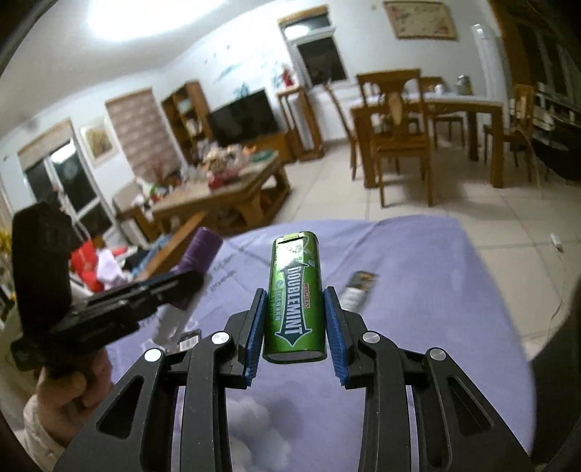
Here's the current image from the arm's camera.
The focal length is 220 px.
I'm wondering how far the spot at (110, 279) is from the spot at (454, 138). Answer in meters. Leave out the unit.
3.877

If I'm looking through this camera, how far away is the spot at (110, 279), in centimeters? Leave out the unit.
72.7

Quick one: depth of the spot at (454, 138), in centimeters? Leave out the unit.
234.9

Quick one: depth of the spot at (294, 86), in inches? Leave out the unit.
99.4

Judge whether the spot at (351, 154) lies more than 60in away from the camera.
Yes.

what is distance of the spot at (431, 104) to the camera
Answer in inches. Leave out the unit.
48.1

